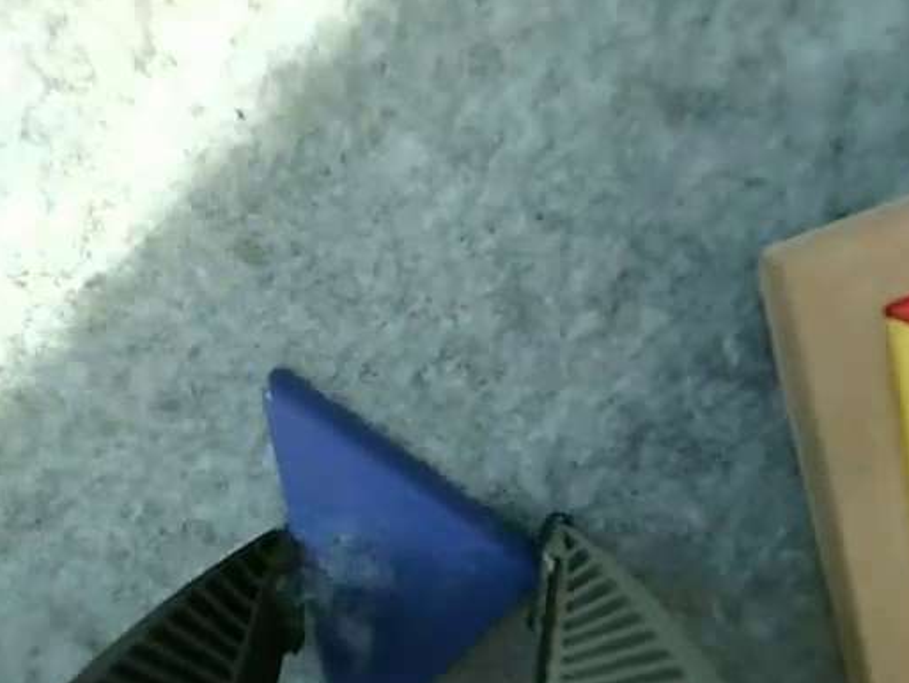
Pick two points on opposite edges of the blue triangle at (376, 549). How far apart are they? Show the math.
Physical span ≈ 3.1 cm
Opposite edges: (301, 567), (508, 518)
Apparent span = √((508 − 301)² + (567 − 518)²) = 213 px
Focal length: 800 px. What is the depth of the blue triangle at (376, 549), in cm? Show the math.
Distance = focal length × physical span ÷ apparent span = 800 × 3.1 ÷ 213 = 11.6 cm
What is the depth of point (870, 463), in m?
0.106
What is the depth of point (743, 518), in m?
0.119
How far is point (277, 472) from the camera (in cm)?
11.5
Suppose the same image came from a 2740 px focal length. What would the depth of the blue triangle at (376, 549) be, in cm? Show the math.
Distance = focal length × physical span ÷ apparent span = 2740 × 3.1 ÷ 213 = 39.9 cm
